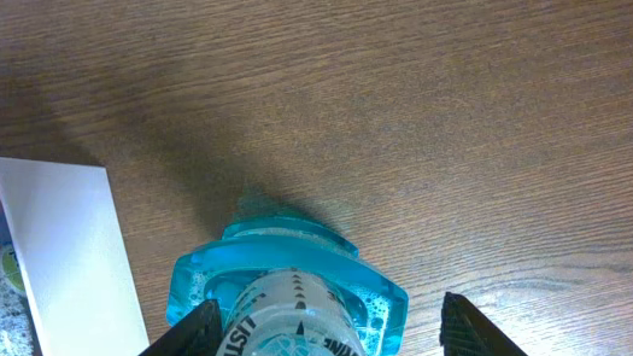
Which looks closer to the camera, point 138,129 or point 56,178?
point 56,178

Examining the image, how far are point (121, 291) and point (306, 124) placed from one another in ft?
0.482

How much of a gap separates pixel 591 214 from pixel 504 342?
0.803 ft

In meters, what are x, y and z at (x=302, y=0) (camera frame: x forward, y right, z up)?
(0.251, -0.009, 0.114)

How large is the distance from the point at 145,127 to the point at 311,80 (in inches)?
4.28

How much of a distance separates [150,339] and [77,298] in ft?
0.254

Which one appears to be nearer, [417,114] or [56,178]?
[56,178]

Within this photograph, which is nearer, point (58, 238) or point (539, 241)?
point (58, 238)

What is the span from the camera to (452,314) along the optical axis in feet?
0.280

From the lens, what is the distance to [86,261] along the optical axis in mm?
195

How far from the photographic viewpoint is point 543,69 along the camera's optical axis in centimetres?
26.1

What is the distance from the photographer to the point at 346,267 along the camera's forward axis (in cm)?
12.4

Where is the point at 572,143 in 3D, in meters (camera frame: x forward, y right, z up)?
(0.262, 0.173, 0.024)

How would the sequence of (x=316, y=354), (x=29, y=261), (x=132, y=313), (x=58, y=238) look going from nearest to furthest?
(x=316, y=354) < (x=29, y=261) < (x=58, y=238) < (x=132, y=313)

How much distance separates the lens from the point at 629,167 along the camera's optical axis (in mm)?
264

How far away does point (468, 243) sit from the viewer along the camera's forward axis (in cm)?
25.6

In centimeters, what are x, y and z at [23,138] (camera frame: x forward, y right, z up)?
(23.9, -18.0, 2.5)

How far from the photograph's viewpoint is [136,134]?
0.244 meters

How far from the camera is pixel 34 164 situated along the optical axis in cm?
17.4

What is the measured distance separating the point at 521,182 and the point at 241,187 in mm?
184

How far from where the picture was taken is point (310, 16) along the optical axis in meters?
0.252

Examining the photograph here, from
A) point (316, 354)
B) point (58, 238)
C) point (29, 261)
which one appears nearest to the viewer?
point (316, 354)

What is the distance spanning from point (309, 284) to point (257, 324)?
21 mm
